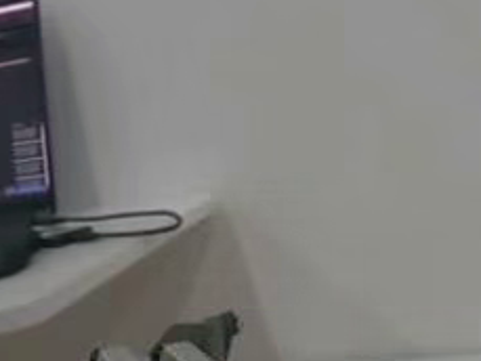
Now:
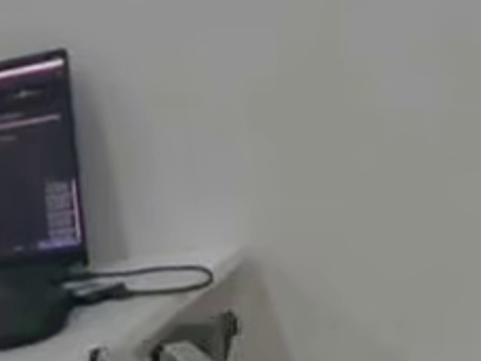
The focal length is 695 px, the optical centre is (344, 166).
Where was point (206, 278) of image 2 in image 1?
[175, 222]
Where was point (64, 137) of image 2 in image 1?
[33, 82]
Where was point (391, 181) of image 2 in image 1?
[366, 132]
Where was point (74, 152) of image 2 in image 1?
[43, 98]
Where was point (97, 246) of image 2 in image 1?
[66, 193]
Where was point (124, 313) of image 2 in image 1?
[89, 254]
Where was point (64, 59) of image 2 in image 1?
[34, 2]
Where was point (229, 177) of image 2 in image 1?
[203, 126]
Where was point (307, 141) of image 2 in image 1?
[282, 91]
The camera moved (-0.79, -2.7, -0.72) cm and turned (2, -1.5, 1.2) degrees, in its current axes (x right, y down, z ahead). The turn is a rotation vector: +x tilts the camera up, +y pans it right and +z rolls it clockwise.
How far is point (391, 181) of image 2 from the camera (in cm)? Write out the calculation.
In image 1: (366, 132)
Lens distortion: small
With the camera's turn undone = (366, 132) rotated by (-2, 1.5, -1.2) degrees = (384, 156)
Shift in y = 156 - 181 = -25 px
Pixels from centre = 156 - 166 = -10 px
Depth = (focal length × move down - pixels from centre × move ahead) / shift = (695 × (-2.7) - (-10) × (-0.72)) / (-25) = (-1876.5 - 7.2) / (-25) = -1883.7 / (-25) = 75.3 cm
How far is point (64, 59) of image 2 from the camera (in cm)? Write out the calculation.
In image 1: (34, 2)
Lens distortion: small
With the camera's turn undone = (34, 2) rotated by (-2, 1.5, -1.2) degrees = (55, 35)
Shift in y = 35 - 59 = -24 px
Pixels from centre = 35 - 166 = -131 px
Depth = (focal length × move down - pixels from centre × move ahead) / shift = (695 × (-2.7) - (-131) × (-0.72)) / (-24) = (-1876.5 - 94.32) / (-24) = -1970.82 / (-24) = 82.1 cm
